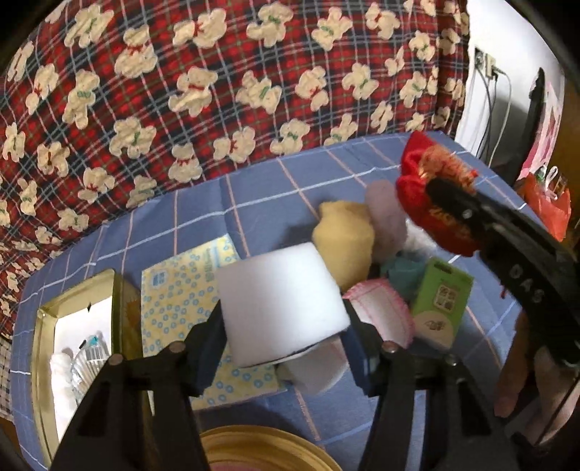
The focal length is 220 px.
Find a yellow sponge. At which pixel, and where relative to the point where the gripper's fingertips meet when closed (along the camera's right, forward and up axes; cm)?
(344, 243), offset (4.3, 1.9, 3.8)

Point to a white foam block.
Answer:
[276,290]

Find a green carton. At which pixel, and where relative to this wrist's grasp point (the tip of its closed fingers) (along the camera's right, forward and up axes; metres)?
(442, 301), offset (0.125, 0.007, -0.007)

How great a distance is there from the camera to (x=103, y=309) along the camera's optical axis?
7.66 inches

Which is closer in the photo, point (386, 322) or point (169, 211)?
point (386, 322)

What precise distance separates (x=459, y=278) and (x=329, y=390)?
0.139m

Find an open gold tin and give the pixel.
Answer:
(45, 344)

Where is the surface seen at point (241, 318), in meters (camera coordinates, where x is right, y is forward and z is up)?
(-0.019, 0.094, -0.031)

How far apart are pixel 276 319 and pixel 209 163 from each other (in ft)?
1.033

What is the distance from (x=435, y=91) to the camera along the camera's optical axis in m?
0.325

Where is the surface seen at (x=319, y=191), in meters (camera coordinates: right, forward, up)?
(0.048, 0.289, 0.075)

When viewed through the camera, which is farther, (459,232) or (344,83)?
(344,83)

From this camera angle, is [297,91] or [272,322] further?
[297,91]

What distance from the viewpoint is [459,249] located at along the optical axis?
0.362ft

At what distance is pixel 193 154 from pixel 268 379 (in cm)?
32.4

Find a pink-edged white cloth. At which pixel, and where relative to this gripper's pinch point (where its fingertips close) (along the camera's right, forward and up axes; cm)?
(381, 312), offset (6.4, 0.0, -0.7)

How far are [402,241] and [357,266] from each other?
4.9 cm

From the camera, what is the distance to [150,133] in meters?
0.242

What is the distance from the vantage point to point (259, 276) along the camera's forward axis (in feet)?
0.351

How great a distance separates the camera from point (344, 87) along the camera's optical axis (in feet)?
0.975

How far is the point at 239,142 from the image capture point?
0.324 m

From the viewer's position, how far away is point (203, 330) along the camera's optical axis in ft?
0.279
